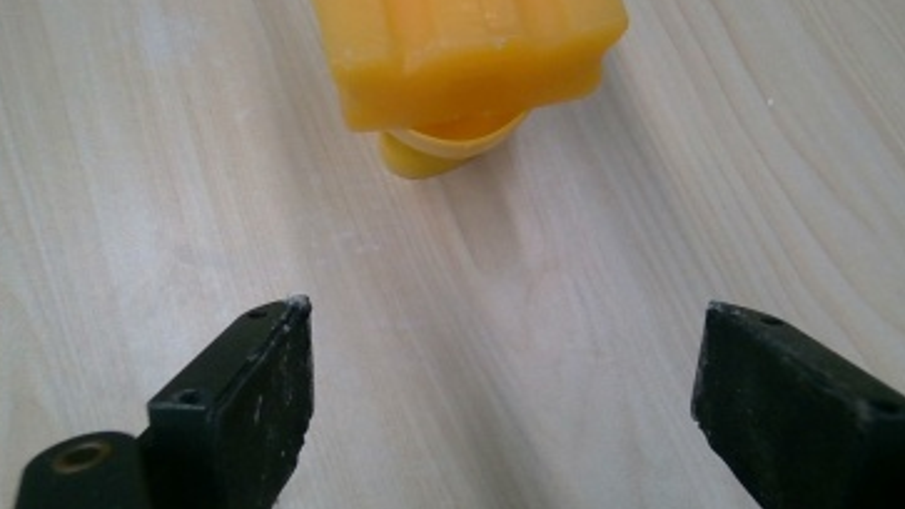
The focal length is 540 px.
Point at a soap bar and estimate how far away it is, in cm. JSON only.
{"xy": [445, 58], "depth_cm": 12.2}
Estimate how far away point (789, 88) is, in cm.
22.2
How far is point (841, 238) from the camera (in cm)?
20.6
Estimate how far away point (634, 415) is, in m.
0.186
